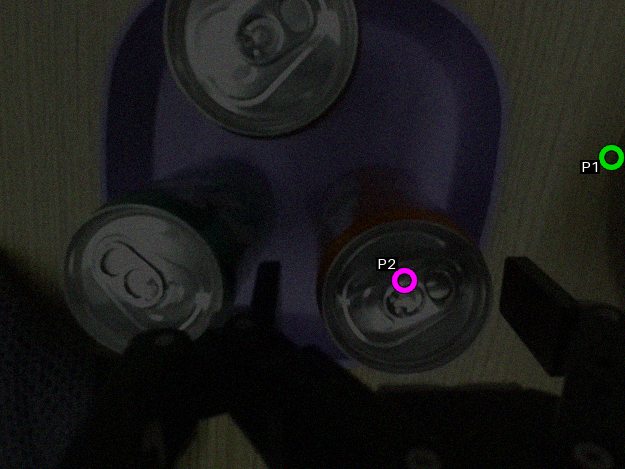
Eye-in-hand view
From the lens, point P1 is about 240 mm away.
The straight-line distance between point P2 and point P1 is 161 mm.
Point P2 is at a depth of 146 mm.
